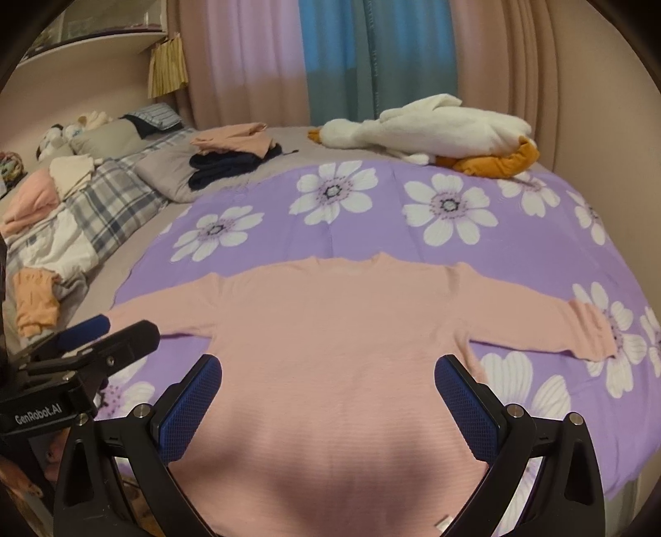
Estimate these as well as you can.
Q1. Give the depth of point (x=337, y=474) relative to the camera.
A1. 202 mm

Q2. ok so point (x=193, y=103) and the white plush goose at (x=433, y=128), which one is further away from the camera in this shot
A2. Point (x=193, y=103)

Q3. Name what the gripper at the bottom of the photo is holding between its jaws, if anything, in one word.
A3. Nothing

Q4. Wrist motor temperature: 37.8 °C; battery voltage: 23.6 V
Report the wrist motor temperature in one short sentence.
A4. The wrist motor temperature is 37.8 °C.

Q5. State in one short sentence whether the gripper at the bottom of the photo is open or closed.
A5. The gripper is open.

Q6. Camera-to-point (x=395, y=402) range?
A6. 257 mm

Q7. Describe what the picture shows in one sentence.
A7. A pink long-sleeved top is spread out on a bed with a purple floral cover, with folded clothes, pillows and a white and orange plush item around it and black gripper parts in the foreground.

Q8. Pick the farther one: point (x=231, y=352) or point (x=521, y=169).
A8. Point (x=521, y=169)

